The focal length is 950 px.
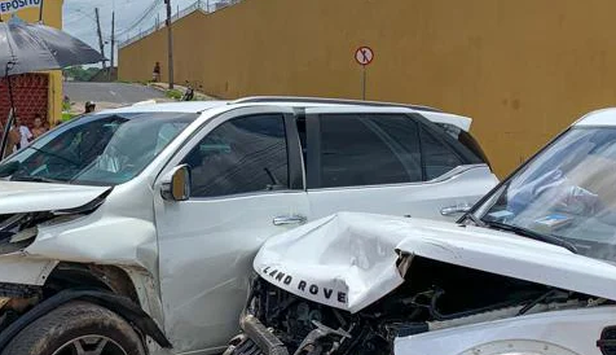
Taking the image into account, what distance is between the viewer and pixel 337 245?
4.35 metres

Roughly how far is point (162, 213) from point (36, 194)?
65 centimetres

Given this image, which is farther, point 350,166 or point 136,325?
point 350,166

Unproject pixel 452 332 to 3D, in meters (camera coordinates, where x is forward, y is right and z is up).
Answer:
(3.60, 0.53, -0.57)

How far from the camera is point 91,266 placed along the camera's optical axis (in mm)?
4564

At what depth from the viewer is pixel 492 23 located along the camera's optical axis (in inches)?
726

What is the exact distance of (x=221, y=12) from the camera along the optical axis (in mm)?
39963

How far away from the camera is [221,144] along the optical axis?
5.24 metres

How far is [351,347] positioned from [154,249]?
1.24 metres

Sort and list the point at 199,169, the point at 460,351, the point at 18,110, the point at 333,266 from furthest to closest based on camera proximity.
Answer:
the point at 18,110 > the point at 199,169 > the point at 333,266 > the point at 460,351

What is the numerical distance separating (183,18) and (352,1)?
24.7 metres

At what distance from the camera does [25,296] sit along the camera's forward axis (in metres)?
4.28

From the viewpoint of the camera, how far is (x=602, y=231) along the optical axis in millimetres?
4038

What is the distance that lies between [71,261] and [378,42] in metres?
19.5

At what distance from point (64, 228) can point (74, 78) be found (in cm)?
6652

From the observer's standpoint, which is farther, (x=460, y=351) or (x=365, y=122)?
(x=365, y=122)

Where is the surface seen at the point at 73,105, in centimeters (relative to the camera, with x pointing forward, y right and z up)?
(3638, -913, 281)

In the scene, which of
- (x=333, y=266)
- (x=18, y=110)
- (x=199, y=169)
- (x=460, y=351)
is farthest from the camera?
(x=18, y=110)

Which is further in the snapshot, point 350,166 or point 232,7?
point 232,7

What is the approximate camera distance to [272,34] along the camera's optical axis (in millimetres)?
32463

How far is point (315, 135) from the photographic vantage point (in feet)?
18.6

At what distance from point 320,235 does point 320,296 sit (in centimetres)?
65

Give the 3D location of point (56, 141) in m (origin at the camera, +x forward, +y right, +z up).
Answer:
(5.68, -1.53, 0.22)
